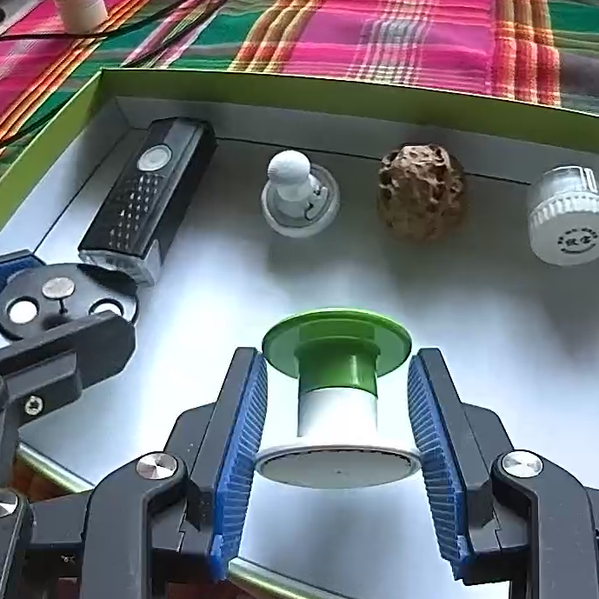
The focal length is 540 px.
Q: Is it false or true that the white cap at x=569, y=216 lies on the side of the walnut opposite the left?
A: true
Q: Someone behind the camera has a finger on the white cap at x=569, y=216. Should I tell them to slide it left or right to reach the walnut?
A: left
